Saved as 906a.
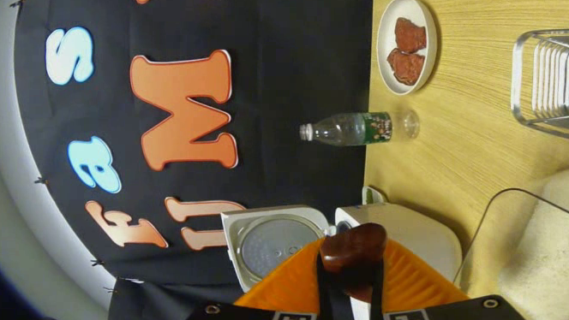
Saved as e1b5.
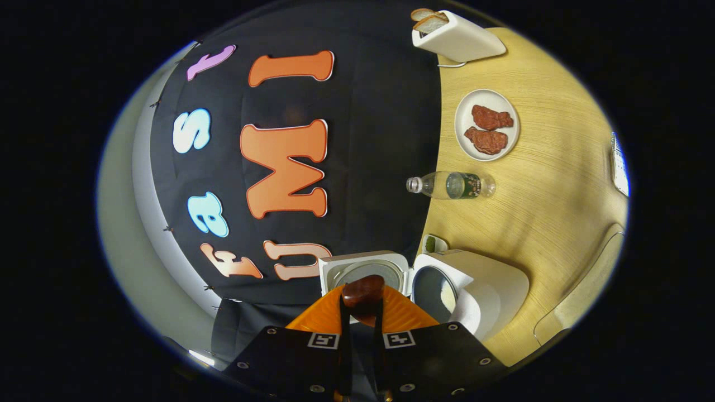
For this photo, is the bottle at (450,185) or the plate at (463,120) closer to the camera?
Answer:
Looking at the bottle at (450,185) and the plate at (463,120), the camera sits closer to the bottle.
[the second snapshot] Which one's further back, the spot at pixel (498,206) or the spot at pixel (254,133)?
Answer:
Between the spot at pixel (498,206) and the spot at pixel (254,133), the one lying at greater depth is the spot at pixel (254,133).
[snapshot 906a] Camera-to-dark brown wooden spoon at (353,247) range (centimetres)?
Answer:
The distance between the lens and the dark brown wooden spoon at (353,247) is 11.3 cm.
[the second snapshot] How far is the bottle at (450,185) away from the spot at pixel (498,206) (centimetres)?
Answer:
The actual distance between the bottle at (450,185) and the spot at pixel (498,206) is close to 16.3 cm.
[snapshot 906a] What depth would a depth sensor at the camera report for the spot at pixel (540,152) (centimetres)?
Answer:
The spot at pixel (540,152) is at a depth of 20.7 cm.
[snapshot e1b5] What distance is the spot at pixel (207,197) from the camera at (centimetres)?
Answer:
The z-distance from the camera to the spot at pixel (207,197) is 54.8 cm.
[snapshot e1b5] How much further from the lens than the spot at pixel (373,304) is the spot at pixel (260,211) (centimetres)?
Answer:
Along the optical axis, the spot at pixel (260,211) is offset behind the spot at pixel (373,304) by 50.8 cm.
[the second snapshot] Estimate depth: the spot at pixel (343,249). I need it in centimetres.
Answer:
The camera is separated from the spot at pixel (343,249) by 75.0 cm.
